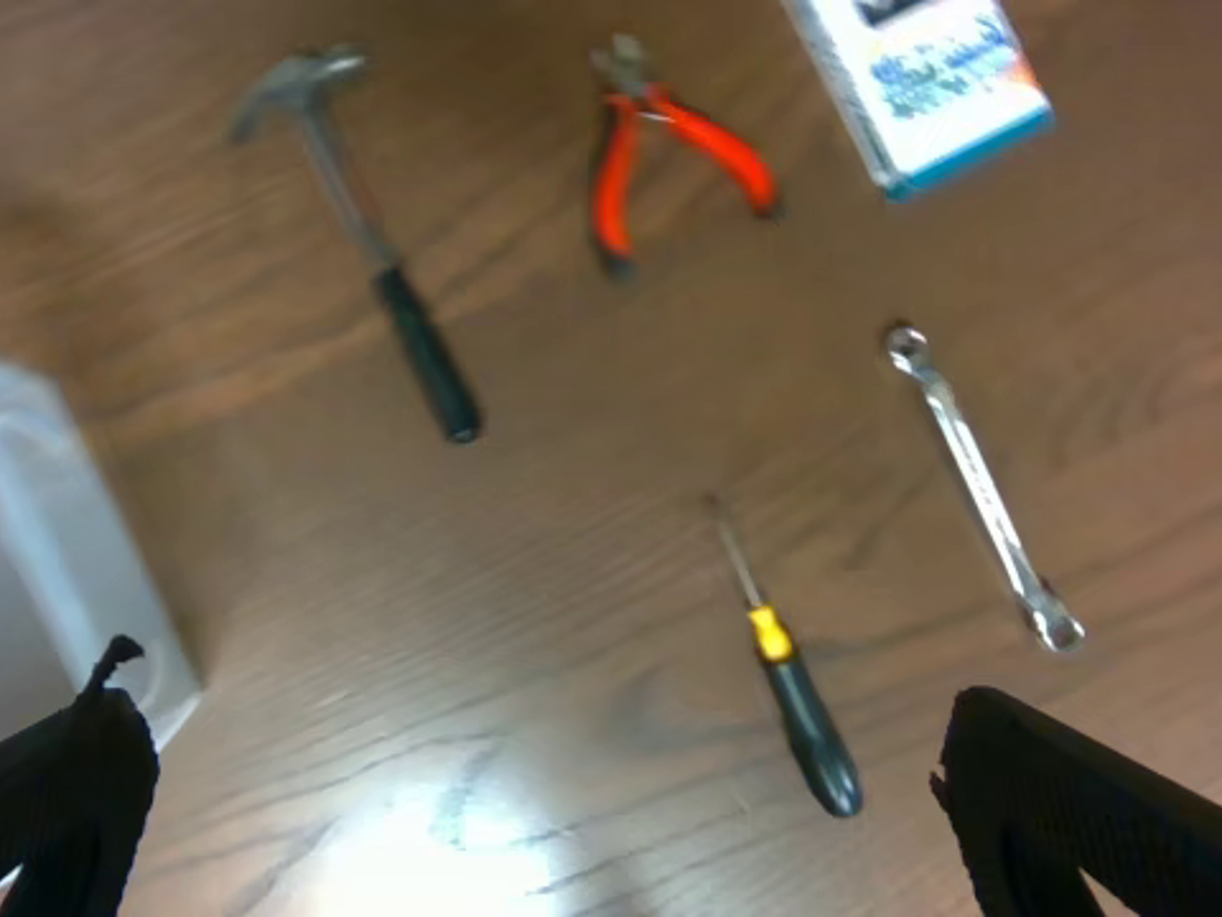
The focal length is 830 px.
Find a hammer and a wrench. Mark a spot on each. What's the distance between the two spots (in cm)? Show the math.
Hammer: at (370, 243), depth ≈ 36.8 cm
Wrench: at (983, 485), depth ≈ 37.8 cm
Offset across the image ≈ 30.0 cm
Depth offset = 37.8 − 36.8 = 1.0 cm
Straight-line distance = √(offset across the image² + depth offset²) = √(30.0² + 1.0²) = 30.0 cm
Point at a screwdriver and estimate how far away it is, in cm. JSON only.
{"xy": [790, 676], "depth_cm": 36.5}
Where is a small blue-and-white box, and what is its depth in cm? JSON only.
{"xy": [917, 62], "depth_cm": 36.3}
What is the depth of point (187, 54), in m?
0.36
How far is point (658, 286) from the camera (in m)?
0.38
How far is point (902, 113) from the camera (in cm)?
36.2
